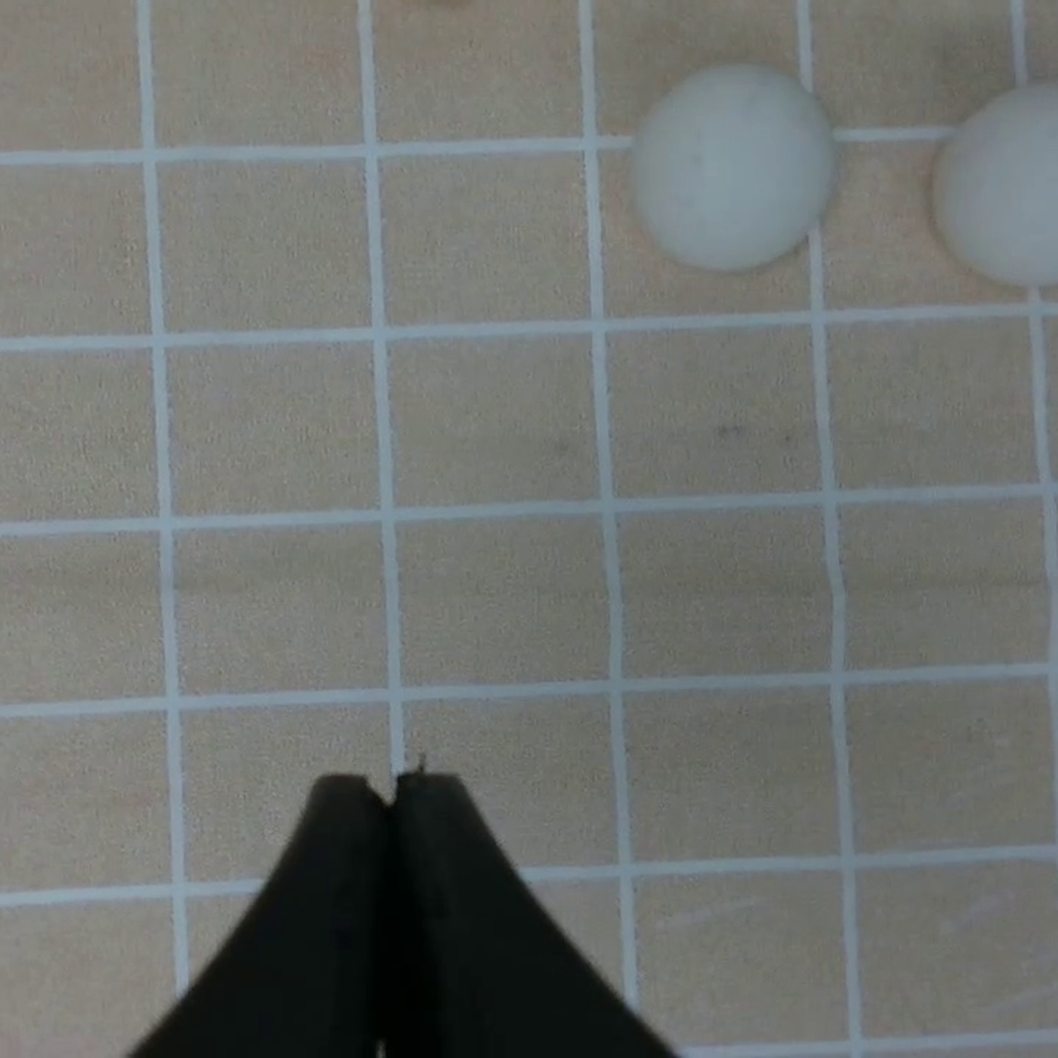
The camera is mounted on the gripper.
Check whether the white ball at (735,144) measures more than 7 cm from side to side.
no
So how far away from us is the white ball at (735,144) in this picture?
25 cm
